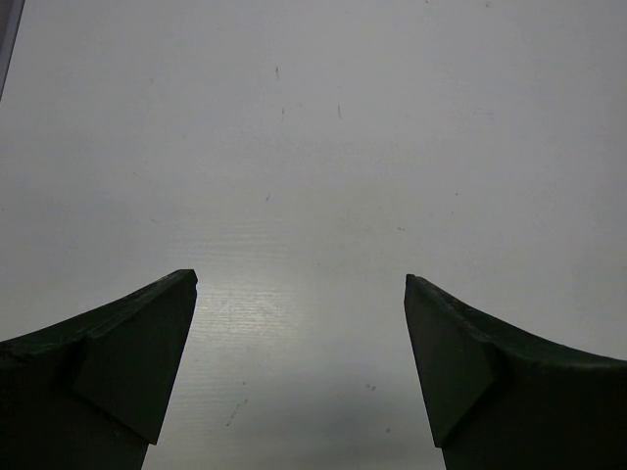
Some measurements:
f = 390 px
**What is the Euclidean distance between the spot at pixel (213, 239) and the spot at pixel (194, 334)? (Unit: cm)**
9.3 cm

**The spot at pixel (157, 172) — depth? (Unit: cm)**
40.0 cm

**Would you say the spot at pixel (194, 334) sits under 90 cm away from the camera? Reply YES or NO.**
YES

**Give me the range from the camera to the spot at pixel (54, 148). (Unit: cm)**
39.9 cm

